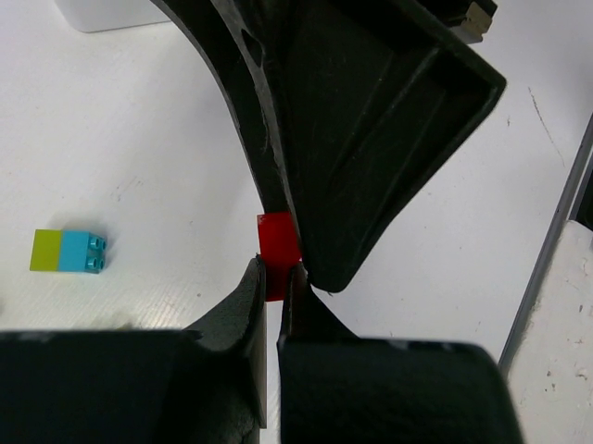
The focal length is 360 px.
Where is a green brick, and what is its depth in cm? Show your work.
Position in the image: (48, 240)
Opposite edges: (43, 270), (48, 230)
Span in the image = sqrt((48 - 43)^2 + (270 - 230)^2) = 40 px
True span: about 3.0 cm
Distance from the camera = focal length * true span / span in the image = 360 * 3.0 / 40 = 27.0 cm
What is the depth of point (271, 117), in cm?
9.3
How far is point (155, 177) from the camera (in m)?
0.325
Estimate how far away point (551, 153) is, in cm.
40.7
